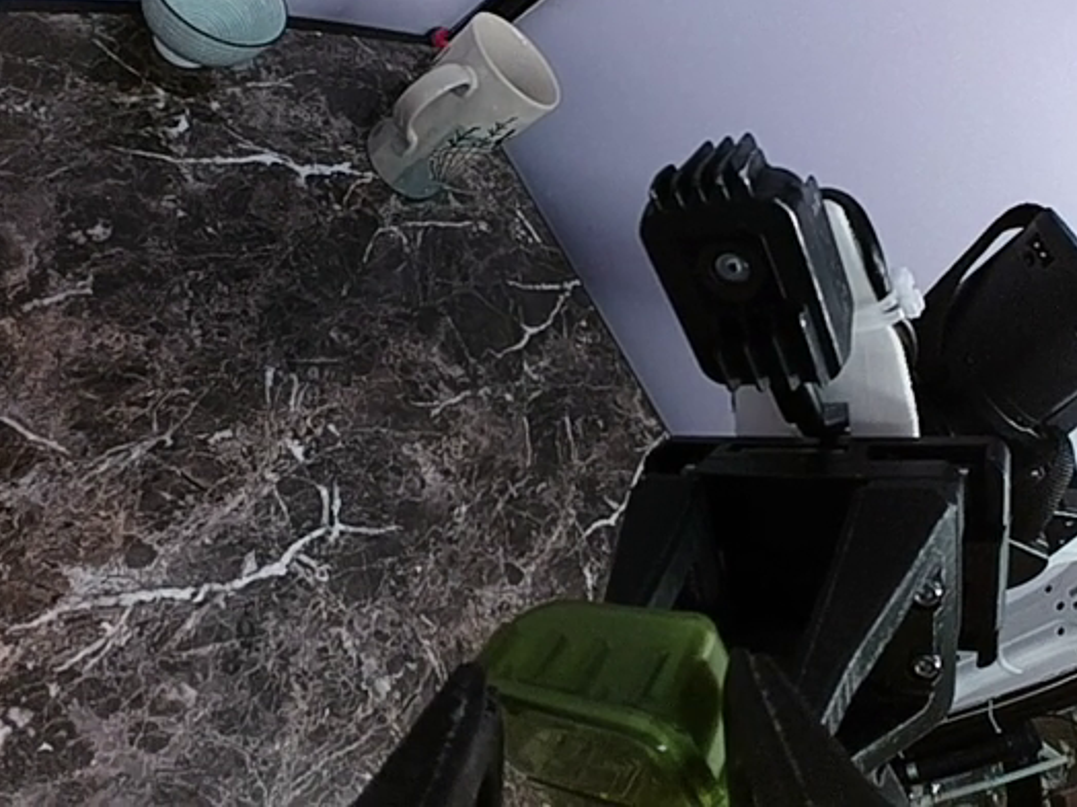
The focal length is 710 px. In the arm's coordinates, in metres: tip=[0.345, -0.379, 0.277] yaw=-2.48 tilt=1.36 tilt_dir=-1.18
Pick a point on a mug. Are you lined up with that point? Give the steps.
Mug: pixel (490, 83)
Spot straight below the gripper: (131, 749)
Error right in the picture ≈ 0.025 m
Error up in the picture ≈ 0.416 m
Picture right, in the arm's axes = (cos(yaw), sin(yaw)) = (cos(-2.48), sin(-2.48)) = (-0.789, -0.614)
Picture up, in the arm's axes = (-sin(yaw), cos(yaw)) = (0.614, -0.789)
Move = error right × picture right + error up × picture up = 0.025 × (-0.789, -0.614) + 0.416 × (0.614, -0.789) = (0.236, -0.344) m
Target = tip + move = (0.345, -0.379) + (0.236, -0.344) = (0.581, -0.723) m
Distance to move = √(0.236² + (-0.344)²) = 0.417 m
Lined up (within 0.02 m)? 0.417 ≥ 0.02, so no
